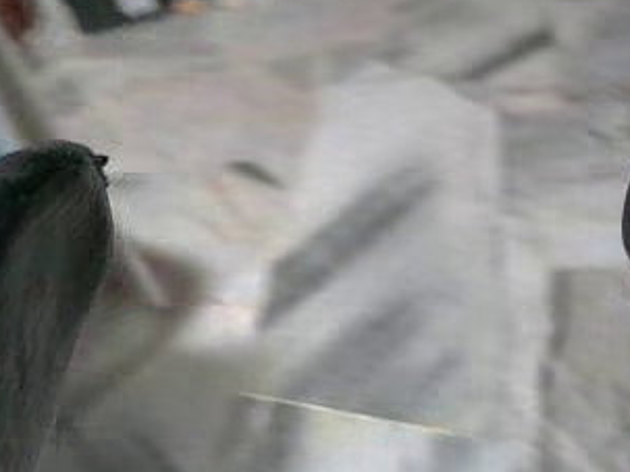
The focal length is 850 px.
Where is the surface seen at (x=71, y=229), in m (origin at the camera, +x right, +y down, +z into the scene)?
(-0.026, -0.001, 0.090)

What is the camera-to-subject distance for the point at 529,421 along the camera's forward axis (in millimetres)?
956

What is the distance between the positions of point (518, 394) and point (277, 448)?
0.921ft

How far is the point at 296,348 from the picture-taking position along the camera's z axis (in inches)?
43.11

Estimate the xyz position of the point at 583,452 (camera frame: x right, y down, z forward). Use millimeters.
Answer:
(283, 227, 920)

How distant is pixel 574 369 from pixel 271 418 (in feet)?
1.171

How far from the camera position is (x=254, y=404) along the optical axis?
41.21 inches

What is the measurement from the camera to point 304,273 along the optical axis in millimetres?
1189

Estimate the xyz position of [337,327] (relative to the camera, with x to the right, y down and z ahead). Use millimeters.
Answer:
(28, 115, 1107)

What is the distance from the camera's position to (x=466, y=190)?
1243mm

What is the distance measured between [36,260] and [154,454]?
0.990 meters

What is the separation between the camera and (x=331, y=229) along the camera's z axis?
1241 millimetres

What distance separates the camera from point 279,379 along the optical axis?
106.5 centimetres

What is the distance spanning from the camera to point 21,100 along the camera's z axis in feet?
2.540

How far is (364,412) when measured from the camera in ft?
3.300

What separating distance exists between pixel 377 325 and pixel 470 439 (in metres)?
0.200
